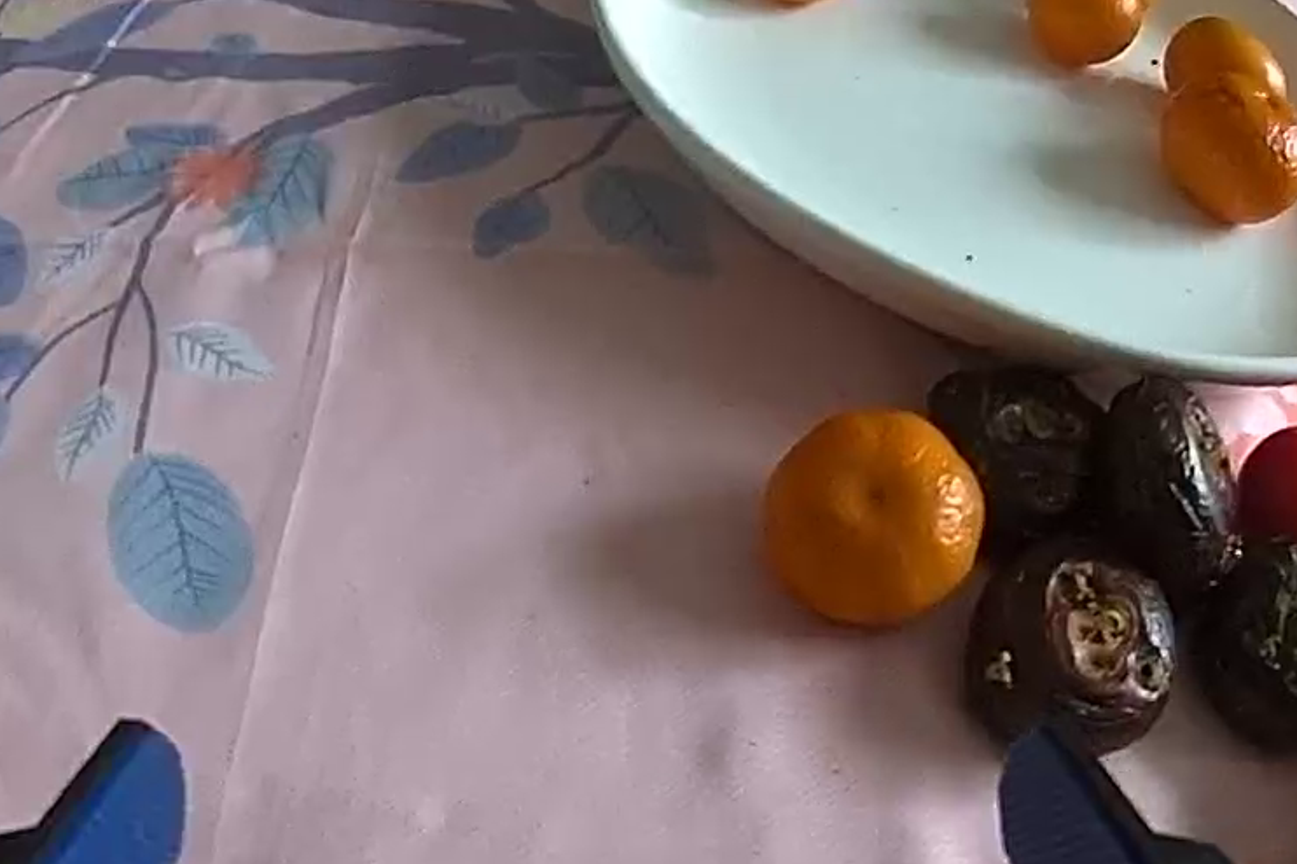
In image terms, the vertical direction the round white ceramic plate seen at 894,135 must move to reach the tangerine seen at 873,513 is down.
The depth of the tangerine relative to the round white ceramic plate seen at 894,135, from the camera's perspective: closer.
